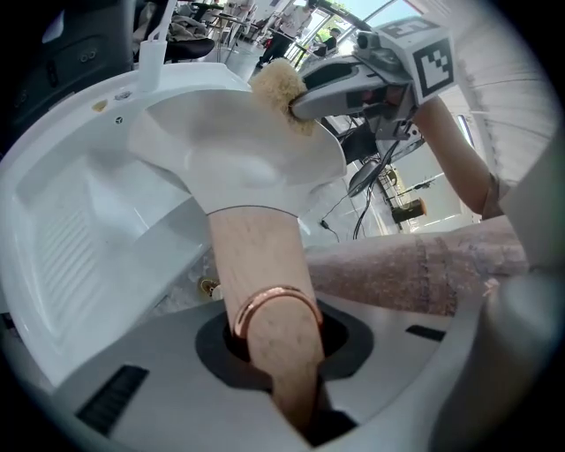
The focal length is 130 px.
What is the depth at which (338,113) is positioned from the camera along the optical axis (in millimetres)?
111

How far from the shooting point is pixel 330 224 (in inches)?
65.67

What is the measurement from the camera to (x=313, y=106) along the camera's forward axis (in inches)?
4.20

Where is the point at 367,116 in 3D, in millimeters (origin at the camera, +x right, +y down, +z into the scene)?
(111, -141, 127)

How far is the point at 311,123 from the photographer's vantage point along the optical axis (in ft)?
0.442

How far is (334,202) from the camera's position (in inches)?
73.17

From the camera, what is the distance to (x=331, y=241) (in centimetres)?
159.1

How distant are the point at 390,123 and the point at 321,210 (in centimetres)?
156.4

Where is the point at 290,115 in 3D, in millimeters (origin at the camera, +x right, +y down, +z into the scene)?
(8, -121, 122)

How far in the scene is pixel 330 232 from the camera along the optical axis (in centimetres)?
162.6

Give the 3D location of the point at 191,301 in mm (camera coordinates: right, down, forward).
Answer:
(-591, 495, 693)

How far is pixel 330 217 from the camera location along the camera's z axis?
5.608 feet

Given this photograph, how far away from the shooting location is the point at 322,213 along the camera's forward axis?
1.640 meters
